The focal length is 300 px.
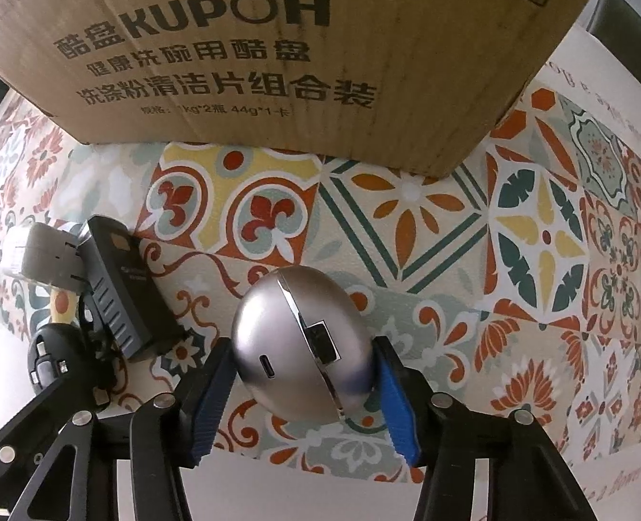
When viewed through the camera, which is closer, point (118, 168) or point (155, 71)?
point (155, 71)

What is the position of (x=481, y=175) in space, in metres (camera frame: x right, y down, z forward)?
(0.090, -0.048, 0.142)

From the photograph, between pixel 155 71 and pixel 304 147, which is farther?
pixel 304 147

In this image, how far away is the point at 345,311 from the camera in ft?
0.34

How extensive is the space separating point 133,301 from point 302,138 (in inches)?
4.01

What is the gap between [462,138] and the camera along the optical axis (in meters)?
0.10

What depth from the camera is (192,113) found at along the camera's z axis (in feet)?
0.36

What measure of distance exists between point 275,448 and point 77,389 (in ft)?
0.33

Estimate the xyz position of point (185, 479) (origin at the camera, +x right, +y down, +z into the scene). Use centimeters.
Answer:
(-6.8, 11.3, 11.0)

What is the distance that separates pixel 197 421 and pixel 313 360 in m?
0.04

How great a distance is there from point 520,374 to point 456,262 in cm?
7.2

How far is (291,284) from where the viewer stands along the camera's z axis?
4.04 inches

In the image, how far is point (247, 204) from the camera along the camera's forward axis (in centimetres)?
13.7

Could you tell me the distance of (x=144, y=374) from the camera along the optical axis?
12.1cm

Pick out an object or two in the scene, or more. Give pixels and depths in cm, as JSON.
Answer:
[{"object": "silver dome", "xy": [297, 346], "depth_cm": 9.6}]

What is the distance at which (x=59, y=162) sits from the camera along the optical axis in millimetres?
146

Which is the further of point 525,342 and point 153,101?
point 525,342

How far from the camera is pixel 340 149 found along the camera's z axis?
0.428 ft
